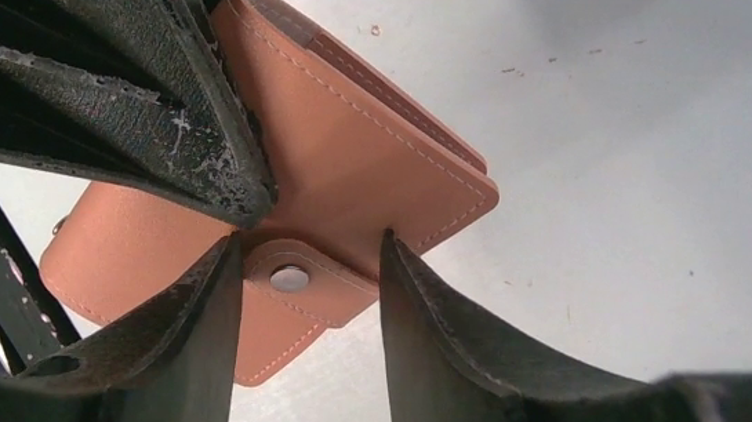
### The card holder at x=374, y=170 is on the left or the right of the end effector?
Right.

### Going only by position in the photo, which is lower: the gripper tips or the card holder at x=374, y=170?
The gripper tips.

